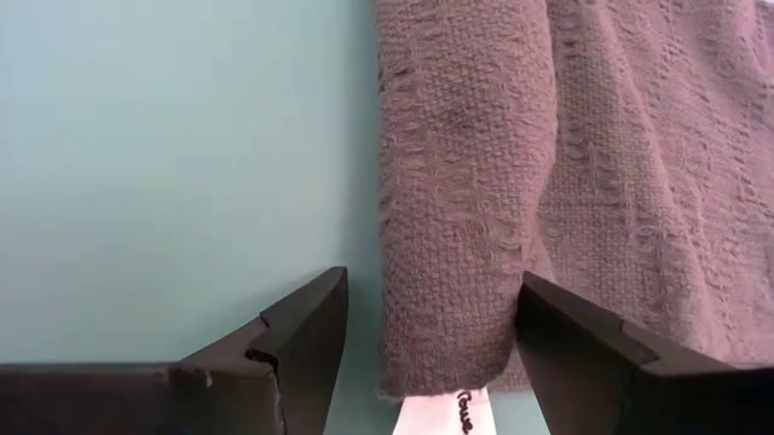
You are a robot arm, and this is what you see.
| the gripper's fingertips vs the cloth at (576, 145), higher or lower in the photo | Lower. |
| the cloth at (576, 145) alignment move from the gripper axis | 0.05 meters to the right and 0.03 meters up. |
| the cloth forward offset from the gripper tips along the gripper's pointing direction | 0.03 meters. |
